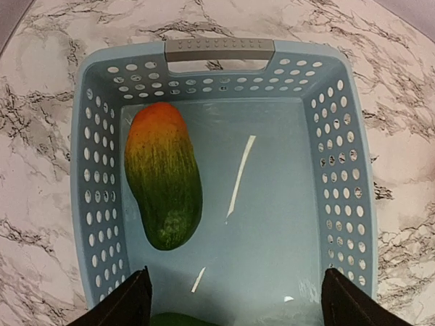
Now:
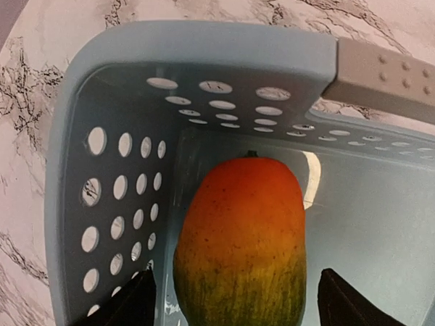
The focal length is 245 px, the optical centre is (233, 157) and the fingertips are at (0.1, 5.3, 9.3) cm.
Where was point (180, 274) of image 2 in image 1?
[128, 158]
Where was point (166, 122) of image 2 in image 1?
[113, 99]
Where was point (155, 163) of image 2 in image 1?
[110, 119]
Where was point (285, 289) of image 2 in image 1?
[177, 150]
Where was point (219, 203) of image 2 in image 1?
[140, 119]
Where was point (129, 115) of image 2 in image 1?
[99, 89]
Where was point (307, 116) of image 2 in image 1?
[170, 74]
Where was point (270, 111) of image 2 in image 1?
[154, 75]
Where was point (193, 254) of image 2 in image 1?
[132, 144]
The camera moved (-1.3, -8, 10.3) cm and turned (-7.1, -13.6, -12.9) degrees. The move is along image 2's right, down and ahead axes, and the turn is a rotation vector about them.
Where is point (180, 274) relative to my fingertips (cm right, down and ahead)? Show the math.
In image 1: (128, 158)
Lens distortion: large, but it has little effect on this depth
Without the rotation = (128, 158) rotated by (7.1, 13.6, 12.9) degrees = (196, 113)
Shift in y = 113 - 274 = -161 px
Pixels from centre = 113 - 157 = -44 px
Depth = (focal length × move down - pixels from centre × move ahead) / shift = (245 × (-8) - (-44) × 10.3) / (-161) = (-1960 - (-453.2)) / (-161) = -1506.8 / (-161) = 9.4 cm
Right of the camera ≈ -2.3 cm
Down from the camera ≈ 4.9 cm
From the fingertips = (right, down, depth) - fingertips = (-2.3, 4.9, 9.4) - (0.1, 5.3, 9.3) = (-2.4, -0.4, 0.1) cm
Would closing now pinch that exact spot? maybe
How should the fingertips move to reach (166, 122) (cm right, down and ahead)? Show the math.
In image 1: (113, 99)
Lens distortion: too large to triangulate
Depth by eye ≈ 10.5 cm
Right of the camera = (x - centre x) × depth / focal length = (166 - 233) × 10.5 / 245 = -2.9 cm
Down from the camera = (y - centre y) × depth / focal length = (122 - 157) × 10.5 / 245 = -1.5 cm
From the fingertips = (right, down, depth) - fingertips = (-2.9, -1.5, 10.5) - (0.1, 5.3, 9.3) = (-3.0, -6.8, 1.2) cm
Would closing now pinch that exact spot? no
